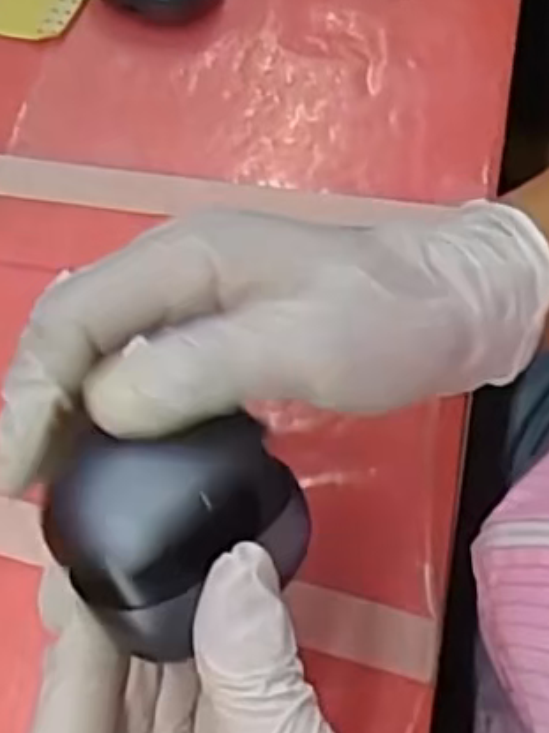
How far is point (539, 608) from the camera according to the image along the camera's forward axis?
245 mm

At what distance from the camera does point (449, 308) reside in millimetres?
250

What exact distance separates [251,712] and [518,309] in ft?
0.415

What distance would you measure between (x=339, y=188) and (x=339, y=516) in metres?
0.130

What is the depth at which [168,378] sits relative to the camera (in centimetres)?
22.0

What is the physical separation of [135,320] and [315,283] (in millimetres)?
43

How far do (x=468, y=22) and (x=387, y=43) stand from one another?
1.51 inches

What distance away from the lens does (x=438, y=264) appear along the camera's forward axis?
0.853ft

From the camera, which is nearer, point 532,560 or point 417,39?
point 532,560

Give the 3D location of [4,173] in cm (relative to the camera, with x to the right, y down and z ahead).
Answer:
(-11.2, -8.0, 40.8)

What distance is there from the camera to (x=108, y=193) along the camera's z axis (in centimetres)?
40.6

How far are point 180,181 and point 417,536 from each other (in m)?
0.168

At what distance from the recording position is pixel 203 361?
0.722ft

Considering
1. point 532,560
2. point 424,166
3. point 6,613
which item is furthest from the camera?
point 424,166

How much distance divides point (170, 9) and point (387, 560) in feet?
0.821

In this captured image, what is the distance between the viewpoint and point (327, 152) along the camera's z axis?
0.407 metres

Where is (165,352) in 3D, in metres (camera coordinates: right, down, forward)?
(-0.024, -0.003, 0.219)

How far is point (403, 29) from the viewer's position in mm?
435

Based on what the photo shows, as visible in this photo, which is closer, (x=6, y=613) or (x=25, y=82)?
(x=6, y=613)

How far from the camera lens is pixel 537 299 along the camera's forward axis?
0.894ft

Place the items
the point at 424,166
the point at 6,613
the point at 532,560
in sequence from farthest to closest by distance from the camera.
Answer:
the point at 424,166 → the point at 6,613 → the point at 532,560

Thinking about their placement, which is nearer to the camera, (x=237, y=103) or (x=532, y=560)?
(x=532, y=560)

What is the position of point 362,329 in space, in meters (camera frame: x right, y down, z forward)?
(0.021, -0.009, 0.232)
